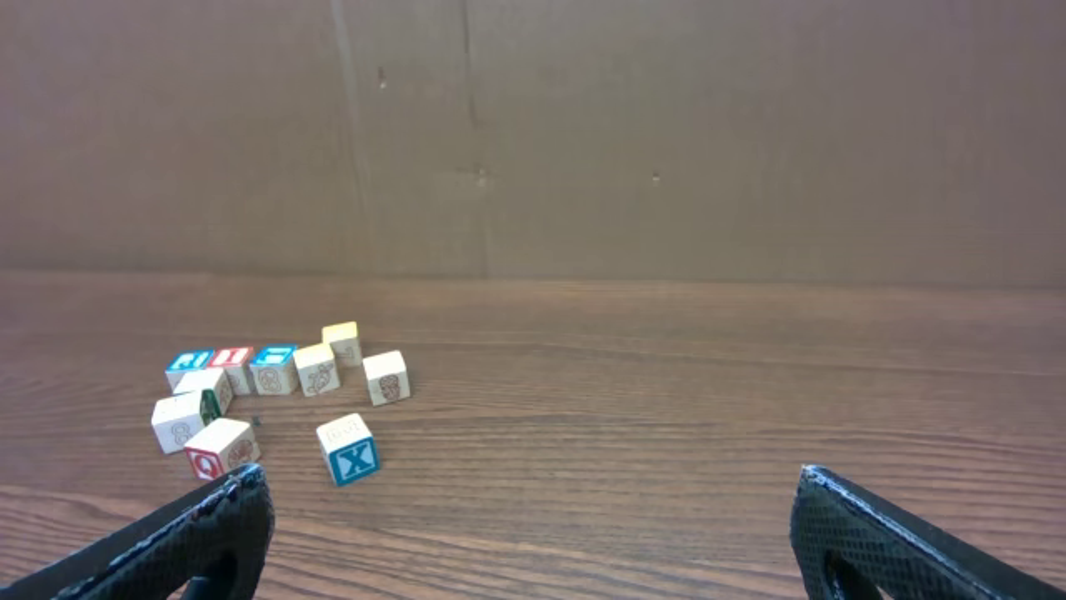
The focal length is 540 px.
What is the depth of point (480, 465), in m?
0.366
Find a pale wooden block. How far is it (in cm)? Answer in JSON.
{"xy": [387, 369], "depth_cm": 42.9}
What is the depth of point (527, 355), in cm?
49.0
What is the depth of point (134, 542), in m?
0.065
